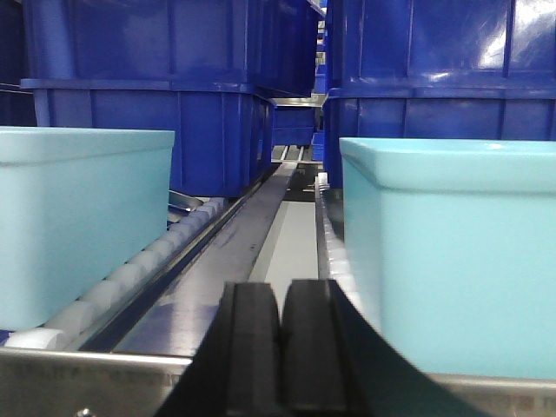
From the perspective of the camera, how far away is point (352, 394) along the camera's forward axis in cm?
7.1

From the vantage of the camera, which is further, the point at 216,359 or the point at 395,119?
the point at 395,119

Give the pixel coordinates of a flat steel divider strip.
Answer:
[253, 235]

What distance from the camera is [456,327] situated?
202 mm

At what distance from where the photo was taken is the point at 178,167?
0.620 metres

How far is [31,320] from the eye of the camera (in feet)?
0.799

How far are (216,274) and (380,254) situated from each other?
15.7 centimetres

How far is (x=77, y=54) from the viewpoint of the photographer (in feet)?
2.001

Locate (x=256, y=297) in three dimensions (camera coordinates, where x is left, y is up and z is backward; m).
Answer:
(0.005, -0.025, -0.105)

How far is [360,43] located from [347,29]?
2.6 centimetres

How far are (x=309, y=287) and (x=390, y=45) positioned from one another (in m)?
0.554

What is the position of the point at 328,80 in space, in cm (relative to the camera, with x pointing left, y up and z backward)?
(-7.8, 17.6, -65.0)

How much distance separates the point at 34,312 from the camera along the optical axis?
0.244 m

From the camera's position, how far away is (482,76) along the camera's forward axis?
58.1cm

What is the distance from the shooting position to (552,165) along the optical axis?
0.174 m

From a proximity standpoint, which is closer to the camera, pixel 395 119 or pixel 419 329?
pixel 419 329

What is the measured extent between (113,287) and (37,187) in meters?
0.113

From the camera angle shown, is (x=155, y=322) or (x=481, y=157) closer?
(x=481, y=157)
